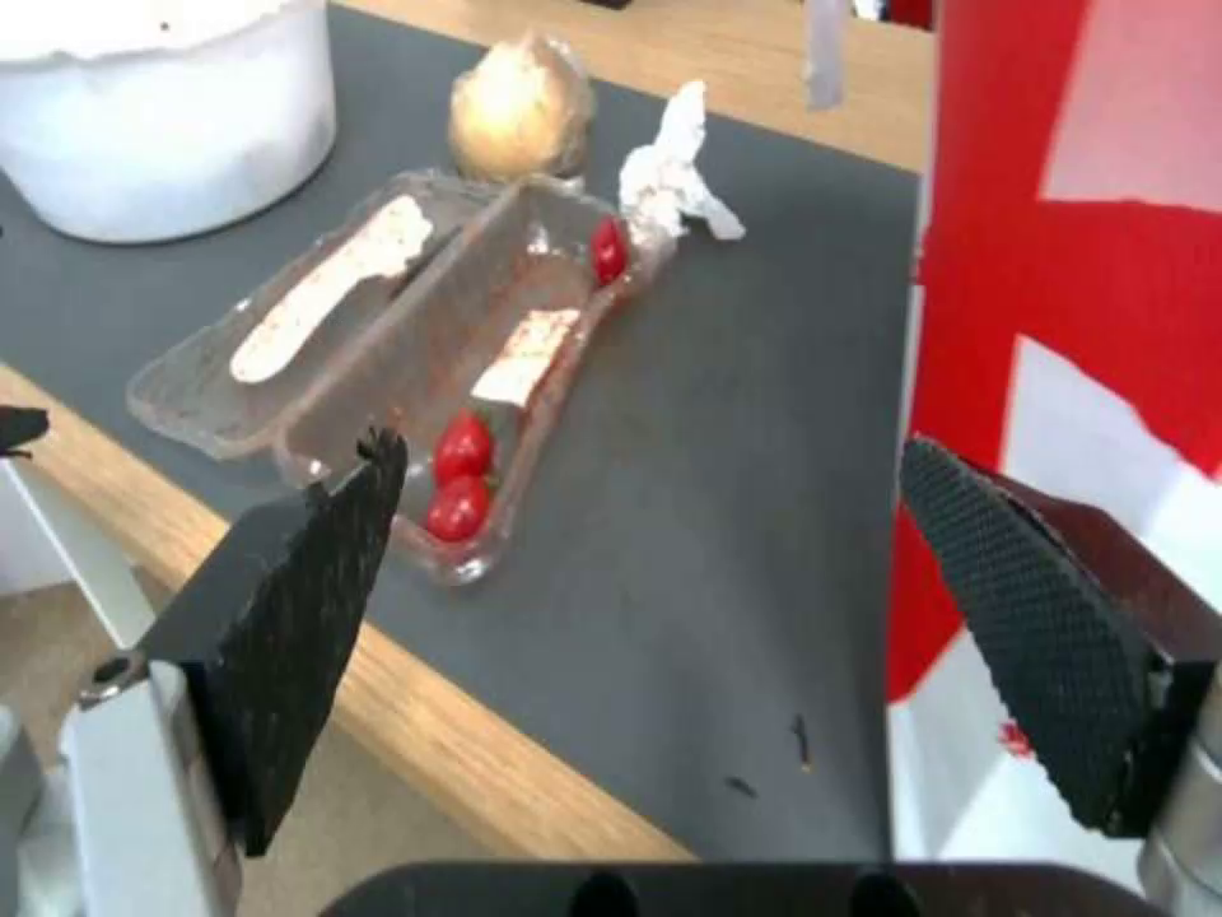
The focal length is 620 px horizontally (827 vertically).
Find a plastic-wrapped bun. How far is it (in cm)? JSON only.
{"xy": [523, 106], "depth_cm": 39.2}
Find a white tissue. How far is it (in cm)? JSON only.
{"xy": [663, 189], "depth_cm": 37.9}
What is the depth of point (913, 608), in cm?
18.4
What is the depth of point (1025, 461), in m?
0.132
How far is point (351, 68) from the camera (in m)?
0.529
